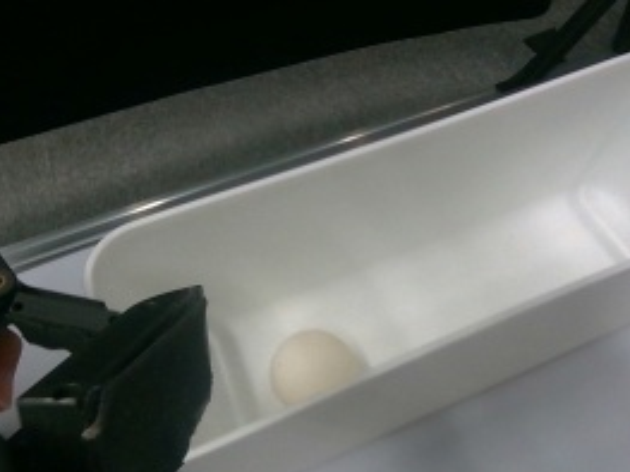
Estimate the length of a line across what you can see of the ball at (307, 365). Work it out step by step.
Actual size: about 4.2 cm
Opposite edges: (272, 384), (349, 345)
Size in pixels = sqrt((349 - 272)^2 + (384 - 345)^2) = 86 px
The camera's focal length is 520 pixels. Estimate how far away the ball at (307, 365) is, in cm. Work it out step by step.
Distance = focal length * actual size / size in pixels = 520 * 4.2 / 86 = 25.4 cm
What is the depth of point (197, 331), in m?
0.08
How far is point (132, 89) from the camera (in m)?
1.06
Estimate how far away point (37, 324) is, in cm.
15.7
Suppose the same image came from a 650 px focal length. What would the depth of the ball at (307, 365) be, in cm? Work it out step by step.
Distance = focal length * actual size / size in pixels = 650 * 4.2 / 86 = 31.7 cm
